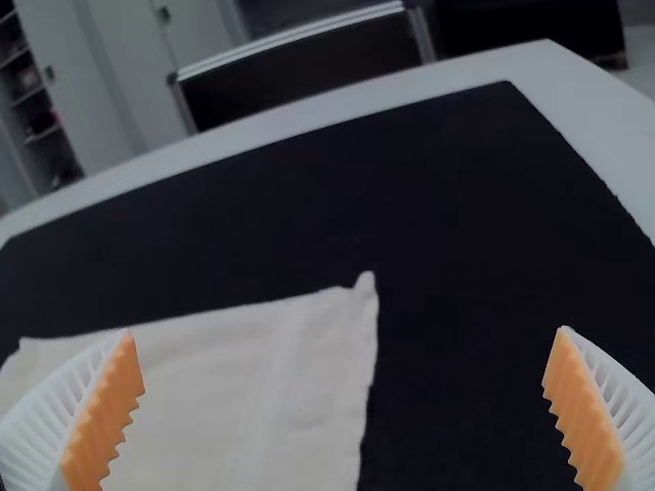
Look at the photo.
Prompt: Is the spot at pixel (49, 15) farther from the camera than the spot at pixel (347, 438), or is it the other way around? Answer in JSON.
Response: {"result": "spot at pixel (49, 15)"}

Prompt: What depth would a depth sensor at the camera report for the spot at pixel (427, 153)? I need it in inches. A rough figure will do. Answer in JSON.
Response: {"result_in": 25}

Prompt: Which object lies further away from the lens, the spot at pixel (606, 395) or the spot at pixel (66, 24)? Answer in JSON.
Response: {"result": "spot at pixel (66, 24)"}

Prompt: How far off is the spot at pixel (93, 27) from whoever took this picture? I need it in inches. A rough figure will do. Answer in JSON.
Response: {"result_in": 130}

Prompt: Let me know the depth of the spot at pixel (580, 451). I need it in inches. A rough figure will do. Answer in JSON.
Response: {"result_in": 4}

